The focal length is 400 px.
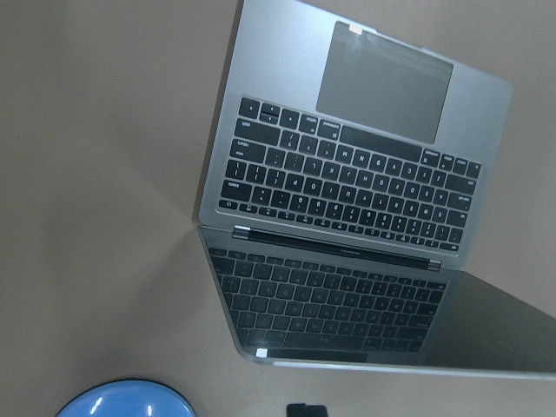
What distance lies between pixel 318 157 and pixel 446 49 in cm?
18.0

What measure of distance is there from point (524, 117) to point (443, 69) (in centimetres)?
13.0

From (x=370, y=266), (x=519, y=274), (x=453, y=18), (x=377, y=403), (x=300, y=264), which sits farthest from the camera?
(x=519, y=274)

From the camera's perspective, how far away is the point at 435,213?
43.1 centimetres

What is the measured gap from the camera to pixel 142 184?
34.7cm

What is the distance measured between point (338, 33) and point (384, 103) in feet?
0.260

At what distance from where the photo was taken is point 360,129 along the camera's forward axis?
389mm

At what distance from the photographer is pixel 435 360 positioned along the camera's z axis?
0.208 meters

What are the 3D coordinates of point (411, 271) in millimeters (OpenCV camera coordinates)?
(128, 58, 389)

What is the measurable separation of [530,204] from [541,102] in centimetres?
11.8

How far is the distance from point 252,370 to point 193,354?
64 mm

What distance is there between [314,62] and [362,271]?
19.1 cm

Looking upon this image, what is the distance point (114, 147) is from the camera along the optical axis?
1.102 ft

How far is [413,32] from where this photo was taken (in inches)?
15.75

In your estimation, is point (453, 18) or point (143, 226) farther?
point (453, 18)

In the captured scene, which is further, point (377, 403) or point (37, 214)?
point (377, 403)

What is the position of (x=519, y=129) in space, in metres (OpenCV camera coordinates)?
(0.275, -0.093, 0.459)

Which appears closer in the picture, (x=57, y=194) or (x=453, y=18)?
(x=57, y=194)

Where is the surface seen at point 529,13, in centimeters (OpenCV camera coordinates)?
(27.4, -21.6, 43.8)

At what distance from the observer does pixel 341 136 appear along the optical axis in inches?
15.09

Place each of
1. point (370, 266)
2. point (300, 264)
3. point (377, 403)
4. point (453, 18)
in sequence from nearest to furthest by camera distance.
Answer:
point (300, 264) < point (370, 266) < point (453, 18) < point (377, 403)

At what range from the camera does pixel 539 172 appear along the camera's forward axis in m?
0.479

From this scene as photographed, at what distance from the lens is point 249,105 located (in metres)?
0.354
